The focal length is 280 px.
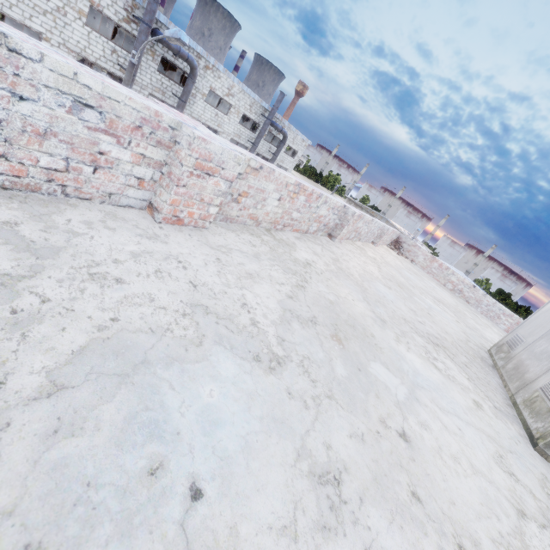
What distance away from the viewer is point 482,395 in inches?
138

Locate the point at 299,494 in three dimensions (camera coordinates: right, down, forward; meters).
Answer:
(0.10, 0.93, 1.17)

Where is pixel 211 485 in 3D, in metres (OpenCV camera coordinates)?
(-0.23, 0.78, 1.01)

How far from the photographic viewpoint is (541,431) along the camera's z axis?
3102mm

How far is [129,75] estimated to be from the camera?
10.8 metres

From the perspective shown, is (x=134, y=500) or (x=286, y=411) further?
(x=286, y=411)

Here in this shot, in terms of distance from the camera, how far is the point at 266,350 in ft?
5.96

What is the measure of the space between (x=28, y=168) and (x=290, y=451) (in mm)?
2165

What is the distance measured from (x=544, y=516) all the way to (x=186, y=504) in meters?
2.80

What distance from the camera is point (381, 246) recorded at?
37.9 ft

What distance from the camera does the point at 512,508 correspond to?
1938 millimetres

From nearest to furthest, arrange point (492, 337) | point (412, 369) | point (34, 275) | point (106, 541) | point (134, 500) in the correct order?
1. point (106, 541)
2. point (134, 500)
3. point (34, 275)
4. point (412, 369)
5. point (492, 337)

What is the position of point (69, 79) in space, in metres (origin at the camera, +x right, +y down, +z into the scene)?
(-1.13, -1.07, 1.51)

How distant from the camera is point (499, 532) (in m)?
1.67

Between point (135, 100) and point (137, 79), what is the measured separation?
22416 mm

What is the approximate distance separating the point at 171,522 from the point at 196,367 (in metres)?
0.61

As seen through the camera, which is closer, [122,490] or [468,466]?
[122,490]

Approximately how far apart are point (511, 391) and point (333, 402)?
13.4 feet

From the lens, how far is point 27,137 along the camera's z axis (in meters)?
1.55

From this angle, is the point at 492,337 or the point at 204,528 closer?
the point at 204,528

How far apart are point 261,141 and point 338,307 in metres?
31.4

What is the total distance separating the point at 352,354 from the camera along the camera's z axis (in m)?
2.44

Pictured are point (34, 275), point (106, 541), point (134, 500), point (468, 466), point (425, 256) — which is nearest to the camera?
point (106, 541)
